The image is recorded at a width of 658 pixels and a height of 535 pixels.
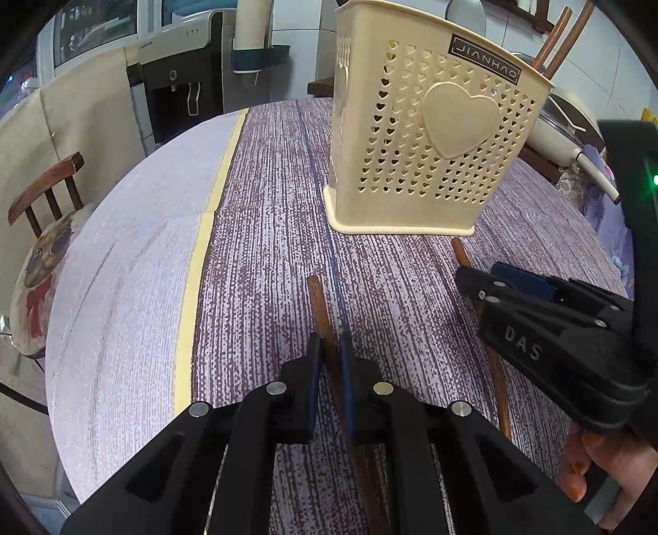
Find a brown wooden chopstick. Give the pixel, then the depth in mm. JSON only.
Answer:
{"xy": [318, 304], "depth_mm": 143}

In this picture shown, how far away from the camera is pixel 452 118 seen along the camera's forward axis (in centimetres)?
10.9

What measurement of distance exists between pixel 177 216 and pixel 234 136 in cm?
16.1

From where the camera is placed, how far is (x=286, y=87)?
64.1 centimetres

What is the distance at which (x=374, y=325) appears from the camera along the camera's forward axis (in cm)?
13.8

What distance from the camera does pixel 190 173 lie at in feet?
0.708

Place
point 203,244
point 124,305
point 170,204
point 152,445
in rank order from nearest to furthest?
point 152,445, point 124,305, point 203,244, point 170,204

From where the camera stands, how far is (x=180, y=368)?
4.32 inches

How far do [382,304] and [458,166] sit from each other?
10.4 centimetres

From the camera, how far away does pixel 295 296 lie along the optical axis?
145 millimetres

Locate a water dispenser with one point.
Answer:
(180,78)

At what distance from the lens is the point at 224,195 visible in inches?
7.70

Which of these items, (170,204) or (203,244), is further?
(170,204)

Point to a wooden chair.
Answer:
[45,189]

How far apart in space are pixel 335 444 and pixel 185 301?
115mm

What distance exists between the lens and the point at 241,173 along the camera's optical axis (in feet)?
0.717

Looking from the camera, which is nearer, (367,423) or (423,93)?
(367,423)

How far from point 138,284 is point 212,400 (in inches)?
3.82

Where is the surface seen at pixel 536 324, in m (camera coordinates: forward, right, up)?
(0.067, 0.074, -0.017)

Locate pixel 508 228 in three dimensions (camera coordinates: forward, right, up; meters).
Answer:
(0.214, 0.188, 0.050)
